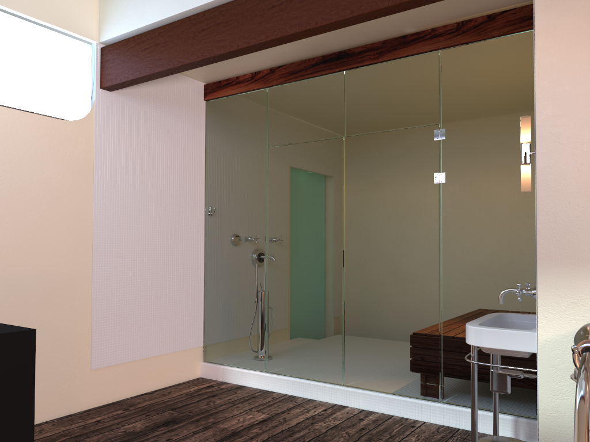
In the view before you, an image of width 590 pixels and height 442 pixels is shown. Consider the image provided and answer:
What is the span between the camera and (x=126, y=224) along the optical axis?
12.2 feet

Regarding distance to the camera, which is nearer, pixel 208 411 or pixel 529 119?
pixel 529 119

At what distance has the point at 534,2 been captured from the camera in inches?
79.4

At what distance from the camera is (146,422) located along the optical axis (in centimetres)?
322

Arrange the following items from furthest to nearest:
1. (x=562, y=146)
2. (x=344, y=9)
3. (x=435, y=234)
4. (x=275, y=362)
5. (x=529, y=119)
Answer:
(x=275, y=362) → (x=435, y=234) → (x=344, y=9) → (x=529, y=119) → (x=562, y=146)

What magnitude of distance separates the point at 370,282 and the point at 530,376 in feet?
4.19

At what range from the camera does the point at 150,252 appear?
12.7 ft

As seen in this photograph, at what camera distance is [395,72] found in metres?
3.44

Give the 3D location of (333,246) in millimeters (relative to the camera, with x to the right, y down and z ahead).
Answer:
(273, 33, 3644)

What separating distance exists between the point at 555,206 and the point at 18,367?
83.9 inches

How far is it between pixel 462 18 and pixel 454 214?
1231mm

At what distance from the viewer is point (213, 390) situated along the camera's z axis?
3.94m

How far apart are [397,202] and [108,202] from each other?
2.00m

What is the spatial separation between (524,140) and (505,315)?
0.96 metres

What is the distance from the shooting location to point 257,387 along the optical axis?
13.1 ft

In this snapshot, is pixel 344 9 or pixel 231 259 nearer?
pixel 344 9

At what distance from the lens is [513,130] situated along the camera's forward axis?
118 inches

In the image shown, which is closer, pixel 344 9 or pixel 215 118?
pixel 344 9

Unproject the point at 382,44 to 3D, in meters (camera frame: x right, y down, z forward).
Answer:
(0.60, -1.35, 3.49)

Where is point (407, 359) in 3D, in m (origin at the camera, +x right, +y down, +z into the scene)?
(0.74, 0.77, 3.34)

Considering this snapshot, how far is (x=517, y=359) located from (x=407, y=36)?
2.16 meters

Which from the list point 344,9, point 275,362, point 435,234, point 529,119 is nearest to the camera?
point 529,119

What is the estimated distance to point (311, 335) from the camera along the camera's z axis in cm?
375
